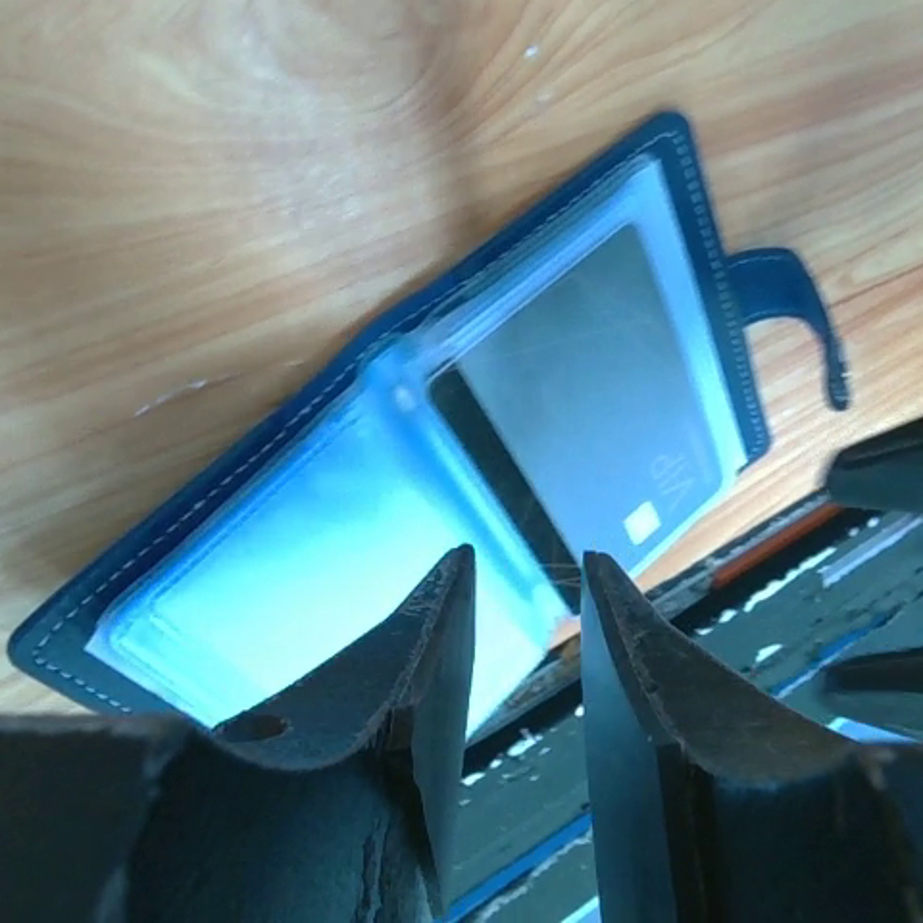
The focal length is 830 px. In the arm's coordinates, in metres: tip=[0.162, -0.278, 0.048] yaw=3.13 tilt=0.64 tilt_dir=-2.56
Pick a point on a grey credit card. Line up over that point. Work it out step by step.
Grey credit card: at (572, 385)
Where the gripper would land: (454, 493)
Offset right in the picture ≈ 0.028 m
Offset up in the picture ≈ 0.017 m
Picture right, in the arm's axes = (cos(yaw), sin(yaw)) = (cos(3.13), sin(3.13)) = (-1.000, 0.012)
Picture up, in the arm's axes = (-sin(yaw), cos(yaw)) = (-0.012, -1.000)
Move = offset right * picture right + offset up * picture up = 0.028 * (-1.000, 0.012) + 0.017 * (-0.012, -1.000) = (-0.028, -0.017) m
Goal = tip + move = (0.162, -0.278) + (-0.028, -0.017) = (0.134, -0.295) m
Length of the move = sqrt((-0.028)^2 + (-0.017)^2) = 0.033 m
Already lined up (within 0.02 m)? 0.033 >= 0.02, so no
